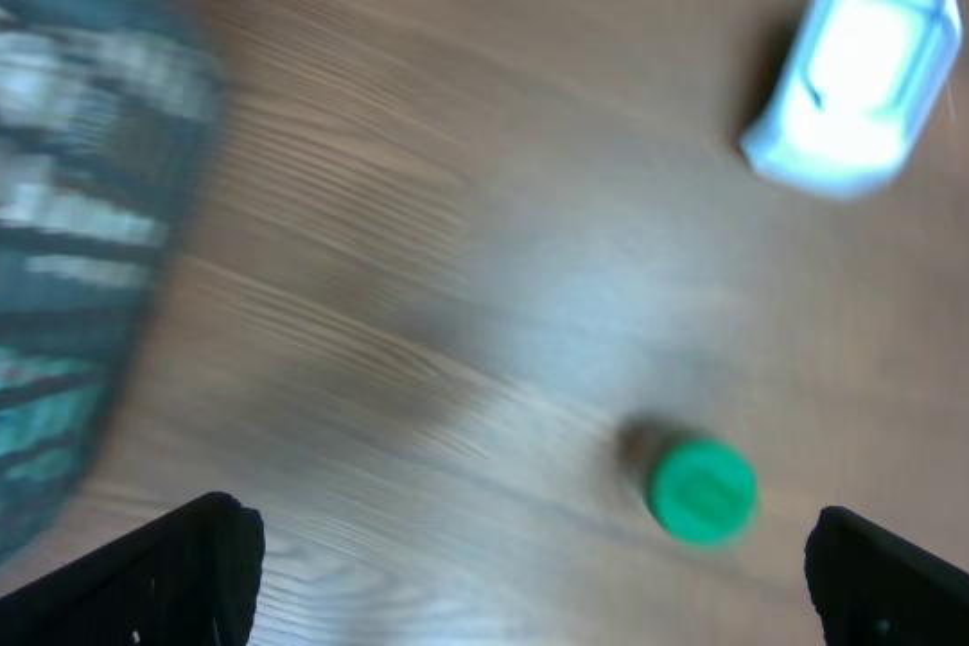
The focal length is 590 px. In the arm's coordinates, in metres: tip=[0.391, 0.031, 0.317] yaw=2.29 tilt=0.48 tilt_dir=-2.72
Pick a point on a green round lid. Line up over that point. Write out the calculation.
Green round lid: at (700, 483)
Where the gripper would land: (460, 372)
Offset right in the image ≈ 0.143 m
Offset up in the image ≈ -0.061 m
Image right, in the arm's axes = (cos(yaw), sin(yaw)) = (cos(2.29), sin(2.29)) = (-0.659, 0.752)
Image up, in the arm's axes = (-sin(yaw), cos(yaw)) = (-0.752, -0.659)
Move = offset right * image right + offset up * image up = 0.143 * (-0.659, 0.752) + (-0.061) * (-0.752, -0.659) = (-0.048, 0.148) m
Goal = tip + move = (0.391, 0.031) + (-0.048, 0.148) = (0.343, 0.179) m
Distance to move = sqrt((-0.048)^2 + 0.148^2) = 0.156 m
Lined up before the move (within 0.02 m)? 0.156 >= 0.02, so no
